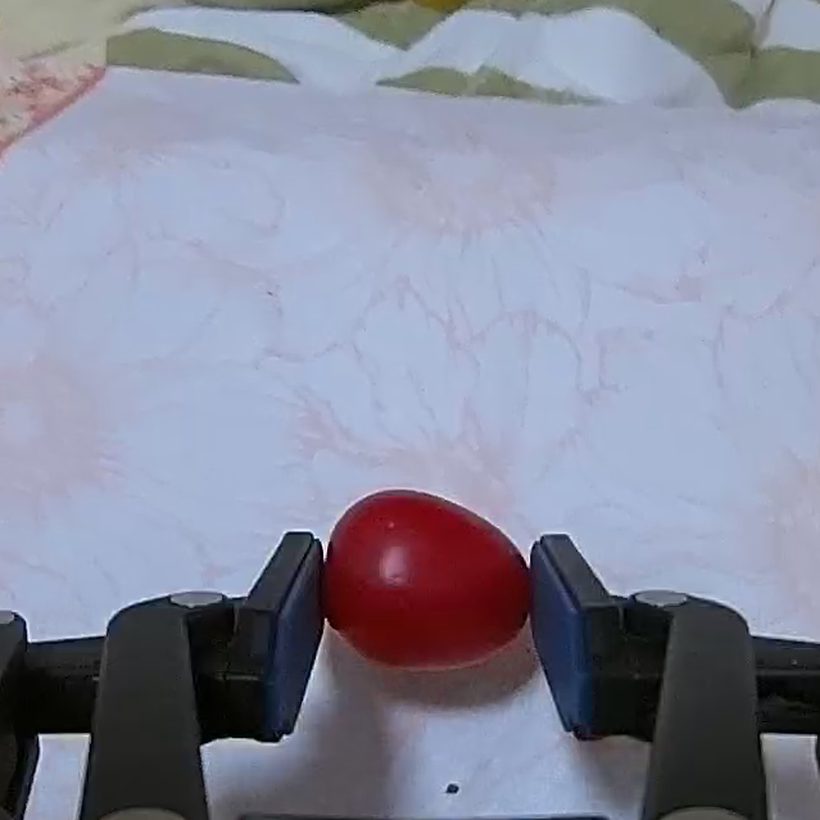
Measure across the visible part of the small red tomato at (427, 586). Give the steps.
True span ≈ 2.7 cm
Edges: (427, 493), (427, 669)
Apparent span = 669 − 493 = 176 px
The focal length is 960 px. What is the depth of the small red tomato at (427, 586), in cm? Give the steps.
Distance from the camera = focal length × true span ÷ apparent span = 960 × 2.7 ÷ 176 = 14.7 cm
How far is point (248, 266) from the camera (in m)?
0.24
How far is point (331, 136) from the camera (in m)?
0.27
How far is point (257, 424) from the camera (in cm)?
21.2
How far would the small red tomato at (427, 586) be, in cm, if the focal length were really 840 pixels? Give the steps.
Distance from the camera = focal length × true span ÷ apparent span = 840 × 2.7 ÷ 176 = 12.9 cm
